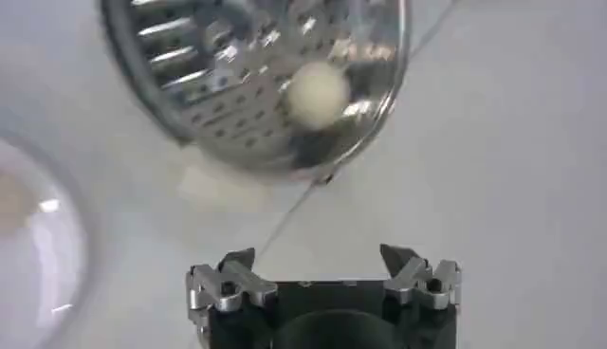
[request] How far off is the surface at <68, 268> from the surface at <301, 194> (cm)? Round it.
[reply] About 35 cm
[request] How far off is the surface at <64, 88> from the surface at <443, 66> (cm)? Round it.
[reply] About 62 cm
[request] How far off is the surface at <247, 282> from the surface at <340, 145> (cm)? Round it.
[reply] About 23 cm
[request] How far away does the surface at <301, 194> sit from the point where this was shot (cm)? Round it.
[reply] About 57 cm
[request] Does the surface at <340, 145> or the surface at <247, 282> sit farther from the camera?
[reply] The surface at <340, 145>
